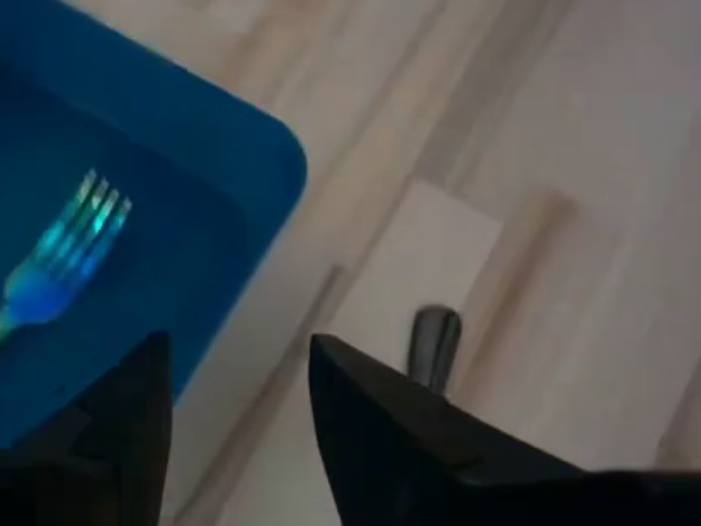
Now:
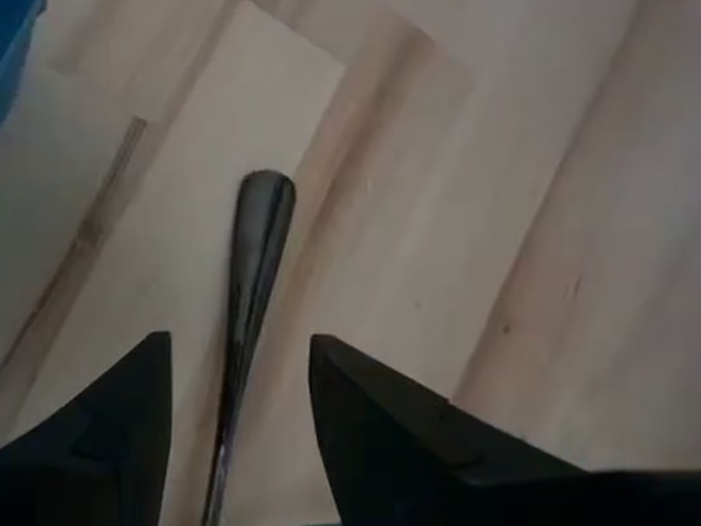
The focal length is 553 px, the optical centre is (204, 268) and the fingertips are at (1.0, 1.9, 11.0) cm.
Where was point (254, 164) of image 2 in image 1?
[426, 299]
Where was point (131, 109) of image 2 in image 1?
[331, 259]
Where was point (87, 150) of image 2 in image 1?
[296, 287]
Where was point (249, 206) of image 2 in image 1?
[422, 332]
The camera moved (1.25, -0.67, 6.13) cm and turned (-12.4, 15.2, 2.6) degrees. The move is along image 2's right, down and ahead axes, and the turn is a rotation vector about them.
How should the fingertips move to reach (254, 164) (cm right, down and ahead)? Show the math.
In image 1: (426, 299)
Lens distortion: small, but the parallax is too slight for a reliable depth
Estimated depth ~ 17.8 cm
Right of the camera = (x - centre x) * depth / focal length = (254 - 204) * 17.8 / 553 = 1.6 cm
Down from the camera = (y - centre y) * depth / focal length = (164 - 268) * 17.8 / 553 = -3.3 cm
From the fingertips = (right, down, depth) - fingertips = (1.6, -3.3, 17.8) - (1.0, 1.9, 11.0) = (0.6, -5.2, 6.8) cm
Between the fingers? no
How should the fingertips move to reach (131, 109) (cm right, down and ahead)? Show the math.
In image 1: (331, 259)
Lens distortion: small
Without the rotation = (331, 259) rotated by (12.4, -15.2, -2.6) degrees = (180, 136)
Parallax in x = 180 - 131 = 49 px
Pixels from centre = 180 - 204 = -24 px
Depth = (focal length * move right - pixels from centre * move ahead) / parallax = (553 * 1.25 - (-24) * 6.13) / 49 = (691.25 - (-147.12)) / 49 = 838.37 / 49 = 17.1 cm
Right of the camera = (x - centre x) * depth / focal length = (131 - 204) * 17.1 / 553 = -2.3 cm
Down from the camera = (y - centre y) * depth / focal length = (109 - 268) * 17.1 / 553 = -4.9 cm
From the fingertips = (right, down, depth) - fingertips = (-2.3, -4.9, 17.1) - (1.0, 1.9, 11.0) = (-3.3, -6.8, 6.1) cm
Between the fingers? no
